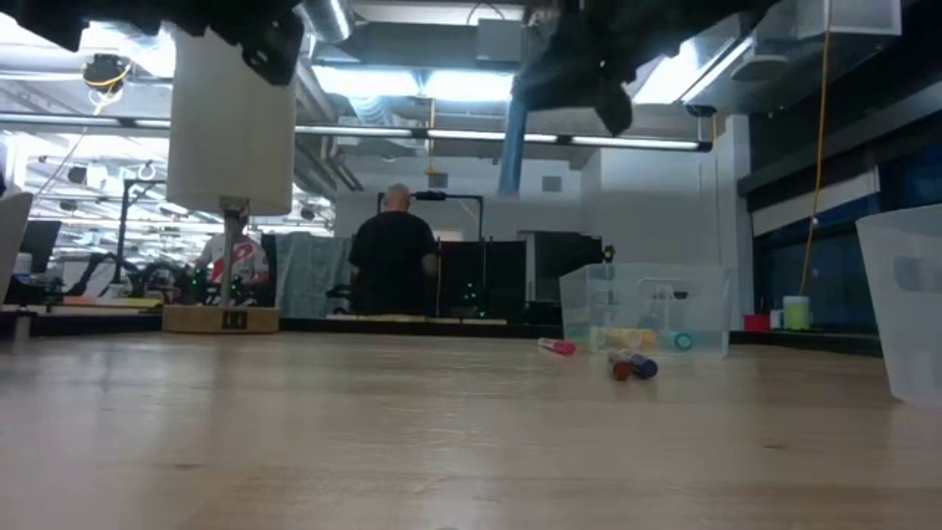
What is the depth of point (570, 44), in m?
0.413
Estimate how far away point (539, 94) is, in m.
0.442
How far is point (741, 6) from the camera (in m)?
0.400
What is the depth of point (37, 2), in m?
0.319
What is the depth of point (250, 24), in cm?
30.3
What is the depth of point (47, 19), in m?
0.326
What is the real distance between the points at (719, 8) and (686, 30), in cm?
2.8
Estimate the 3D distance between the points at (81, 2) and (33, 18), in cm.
4.1
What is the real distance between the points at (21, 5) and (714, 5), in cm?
50.0
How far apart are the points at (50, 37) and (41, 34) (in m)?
0.005
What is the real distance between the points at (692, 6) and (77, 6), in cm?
44.5
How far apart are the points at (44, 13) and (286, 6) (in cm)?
17.8
